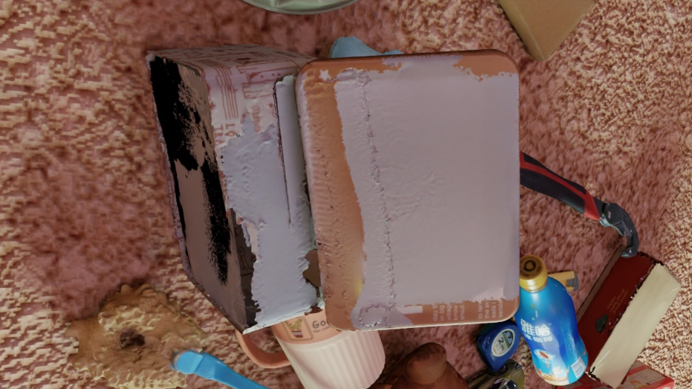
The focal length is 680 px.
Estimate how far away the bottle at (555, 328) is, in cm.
73.8
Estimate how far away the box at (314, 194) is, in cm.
45.1
